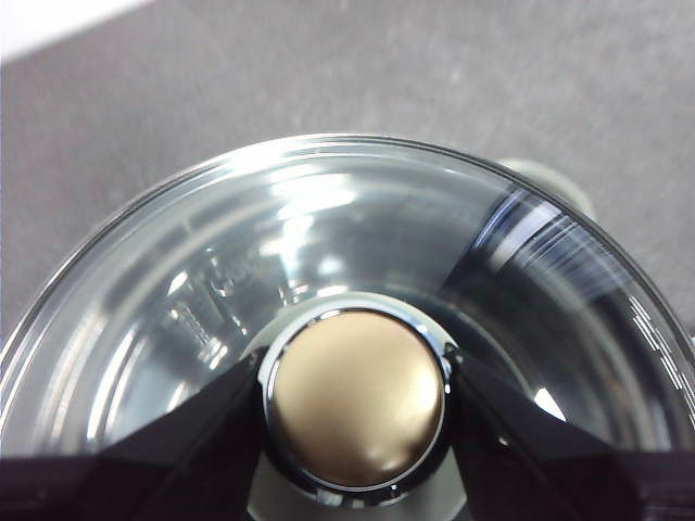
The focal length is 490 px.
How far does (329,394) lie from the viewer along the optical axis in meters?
0.10

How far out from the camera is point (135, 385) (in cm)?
16.2

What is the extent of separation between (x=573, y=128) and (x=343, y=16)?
248 millimetres

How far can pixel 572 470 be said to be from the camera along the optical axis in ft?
0.21

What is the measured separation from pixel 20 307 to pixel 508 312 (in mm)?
338

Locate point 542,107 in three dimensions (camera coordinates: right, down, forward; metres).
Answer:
(0.166, -0.136, 0.440)

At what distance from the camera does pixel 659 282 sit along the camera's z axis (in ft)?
1.19

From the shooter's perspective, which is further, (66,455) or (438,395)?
(66,455)

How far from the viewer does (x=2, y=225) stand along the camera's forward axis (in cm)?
37.9

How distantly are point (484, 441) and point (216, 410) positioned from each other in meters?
0.05

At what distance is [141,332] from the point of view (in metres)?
0.16

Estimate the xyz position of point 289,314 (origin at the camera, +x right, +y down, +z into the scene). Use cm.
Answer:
(-1.6, 1.3, 12.2)

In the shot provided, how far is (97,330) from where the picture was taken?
155mm

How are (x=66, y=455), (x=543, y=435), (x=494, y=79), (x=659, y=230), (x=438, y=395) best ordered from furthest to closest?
1. (x=494, y=79)
2. (x=659, y=230)
3. (x=66, y=455)
4. (x=438, y=395)
5. (x=543, y=435)

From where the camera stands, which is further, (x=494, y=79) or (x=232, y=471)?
(x=494, y=79)

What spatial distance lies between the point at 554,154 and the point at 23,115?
1.503 ft

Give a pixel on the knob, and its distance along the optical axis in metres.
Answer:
(356, 397), 0.102 metres

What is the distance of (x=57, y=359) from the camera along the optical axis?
14.8 cm
